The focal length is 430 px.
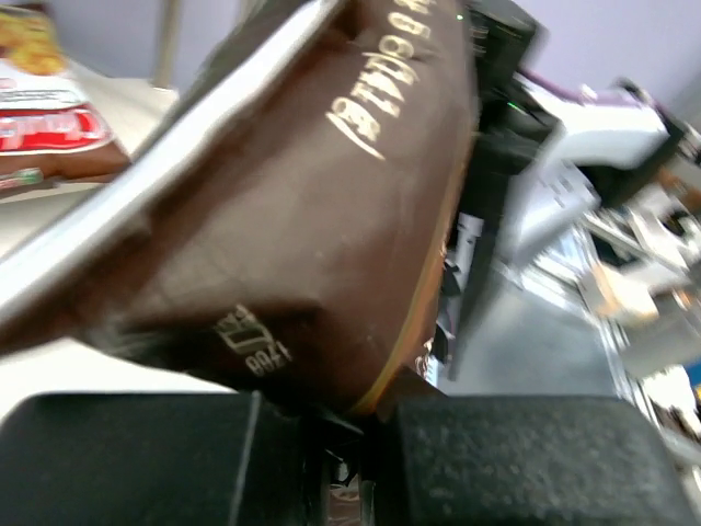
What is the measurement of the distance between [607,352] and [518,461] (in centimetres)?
94.6

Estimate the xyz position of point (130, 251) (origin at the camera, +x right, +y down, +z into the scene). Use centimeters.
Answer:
(-3.3, -0.2, 6.4)

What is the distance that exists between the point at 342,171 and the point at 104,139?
0.48 meters

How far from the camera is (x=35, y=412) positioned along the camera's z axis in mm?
34

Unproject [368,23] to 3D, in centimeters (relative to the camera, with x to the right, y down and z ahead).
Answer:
(0.3, -5.0, 8.7)

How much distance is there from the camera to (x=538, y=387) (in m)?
0.69

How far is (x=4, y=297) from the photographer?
0.06 meters

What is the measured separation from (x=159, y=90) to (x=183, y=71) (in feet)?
0.32

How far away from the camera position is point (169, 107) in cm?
64.9

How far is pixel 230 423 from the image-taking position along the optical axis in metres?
0.04

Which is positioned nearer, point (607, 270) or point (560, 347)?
point (560, 347)

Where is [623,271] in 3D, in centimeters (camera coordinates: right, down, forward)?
(57.9, 0.9, 90.1)

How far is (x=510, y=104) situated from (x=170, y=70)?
64.3 centimetres

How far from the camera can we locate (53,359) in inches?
16.12

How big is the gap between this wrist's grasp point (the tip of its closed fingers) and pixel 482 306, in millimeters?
115

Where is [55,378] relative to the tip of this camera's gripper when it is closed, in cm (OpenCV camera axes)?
(-28.0, 8.7, 25.1)

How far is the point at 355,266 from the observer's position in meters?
0.07

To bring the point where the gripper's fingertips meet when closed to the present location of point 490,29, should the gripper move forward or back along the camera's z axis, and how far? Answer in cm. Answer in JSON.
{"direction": "forward", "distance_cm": 9.4}

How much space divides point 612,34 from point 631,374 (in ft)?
1.95

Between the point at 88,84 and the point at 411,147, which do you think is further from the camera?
the point at 88,84

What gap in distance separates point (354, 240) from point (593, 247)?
3.425 ft

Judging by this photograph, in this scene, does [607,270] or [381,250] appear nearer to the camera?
[381,250]

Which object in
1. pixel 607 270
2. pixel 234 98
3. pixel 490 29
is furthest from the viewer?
pixel 607 270

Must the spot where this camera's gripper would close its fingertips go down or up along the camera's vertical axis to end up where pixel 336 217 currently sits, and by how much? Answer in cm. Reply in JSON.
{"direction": "up", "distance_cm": 2.8}

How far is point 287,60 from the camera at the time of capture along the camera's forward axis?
7.9cm

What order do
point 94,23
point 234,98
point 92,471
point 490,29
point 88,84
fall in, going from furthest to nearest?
point 94,23 > point 88,84 > point 490,29 > point 234,98 > point 92,471

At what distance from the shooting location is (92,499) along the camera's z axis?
1.15 inches
